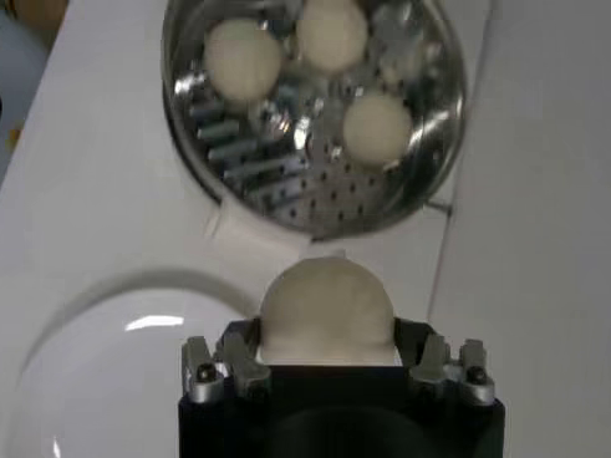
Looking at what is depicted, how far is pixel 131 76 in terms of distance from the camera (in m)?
0.53

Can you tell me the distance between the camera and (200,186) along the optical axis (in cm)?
53.0

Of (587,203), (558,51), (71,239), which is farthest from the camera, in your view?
(558,51)

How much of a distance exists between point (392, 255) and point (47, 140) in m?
0.47

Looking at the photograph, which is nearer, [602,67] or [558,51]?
[602,67]

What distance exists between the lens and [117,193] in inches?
19.93

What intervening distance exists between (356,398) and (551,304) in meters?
0.40

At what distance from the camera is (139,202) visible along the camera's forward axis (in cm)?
51.2

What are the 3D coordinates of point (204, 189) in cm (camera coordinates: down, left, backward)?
(-5.0, 12.9, -53.1)

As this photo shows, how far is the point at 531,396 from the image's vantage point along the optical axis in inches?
17.44

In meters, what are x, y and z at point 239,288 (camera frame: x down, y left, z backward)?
(0.077, 0.086, -0.538)

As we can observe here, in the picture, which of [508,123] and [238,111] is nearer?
[238,111]

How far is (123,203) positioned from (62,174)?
76 millimetres

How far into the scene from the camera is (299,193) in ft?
1.39

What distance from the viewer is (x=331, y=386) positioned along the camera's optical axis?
15.1 cm

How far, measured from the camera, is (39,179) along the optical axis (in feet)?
1.59

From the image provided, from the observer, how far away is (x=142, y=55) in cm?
53.2

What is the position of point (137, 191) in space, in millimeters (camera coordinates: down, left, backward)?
(-47, 208, -513)

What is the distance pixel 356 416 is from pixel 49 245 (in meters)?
0.47

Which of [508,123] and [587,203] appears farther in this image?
[508,123]

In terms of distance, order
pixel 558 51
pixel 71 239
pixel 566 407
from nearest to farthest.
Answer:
1. pixel 566 407
2. pixel 71 239
3. pixel 558 51

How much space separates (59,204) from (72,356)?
0.18 m

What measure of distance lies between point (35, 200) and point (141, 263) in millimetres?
138
